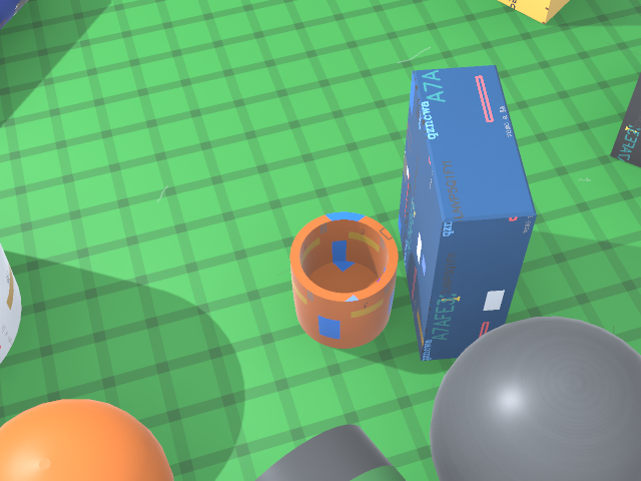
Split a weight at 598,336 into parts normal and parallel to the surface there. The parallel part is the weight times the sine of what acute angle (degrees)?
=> around 38°
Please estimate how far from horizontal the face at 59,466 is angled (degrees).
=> around 9°
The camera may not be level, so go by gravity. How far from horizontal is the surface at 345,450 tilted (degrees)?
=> around 32°
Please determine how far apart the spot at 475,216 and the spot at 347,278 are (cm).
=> around 8.3 cm
